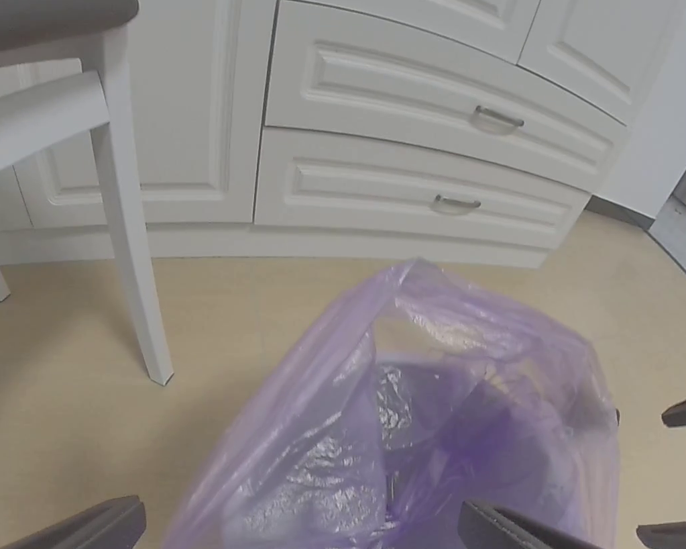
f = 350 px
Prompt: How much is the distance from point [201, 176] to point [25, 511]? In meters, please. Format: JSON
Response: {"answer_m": 0.533}

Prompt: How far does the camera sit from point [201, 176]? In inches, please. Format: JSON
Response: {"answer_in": 20.9}

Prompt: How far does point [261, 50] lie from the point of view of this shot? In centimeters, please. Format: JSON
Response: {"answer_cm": 43.6}

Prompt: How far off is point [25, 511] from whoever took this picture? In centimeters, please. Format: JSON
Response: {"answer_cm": 23.4}

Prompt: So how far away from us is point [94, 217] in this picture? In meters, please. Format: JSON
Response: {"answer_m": 0.505}

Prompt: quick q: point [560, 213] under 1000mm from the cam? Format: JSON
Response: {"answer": true}

